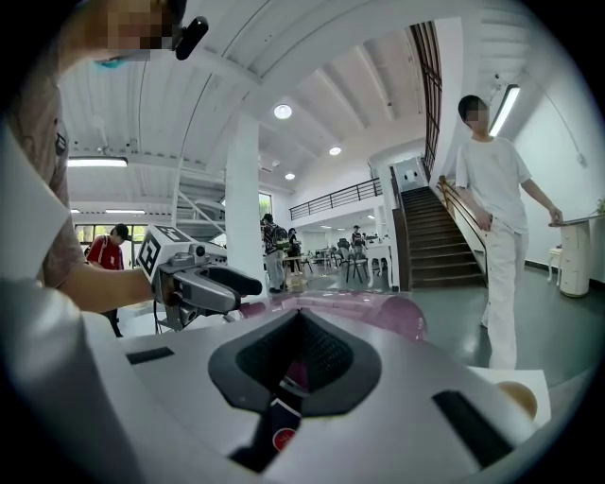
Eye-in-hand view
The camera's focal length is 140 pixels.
How much distance separates the camera from the point at (x=388, y=248)?
1. 2.24 metres
2. 1.53 metres

1

Which sits closer to the camera, the point at (x=406, y=155) or the point at (x=427, y=241), in this frame?
1. the point at (x=427, y=241)
2. the point at (x=406, y=155)

1

I want to know how far the point at (x=371, y=149) is from the camera.
1. 40.46 metres
2. 21.10 metres
3. 5.74 metres
4. 11.01 metres

3

The point at (x=259, y=240) is how far from the camera?
1. 2.06 metres
2. 1.26 metres

2

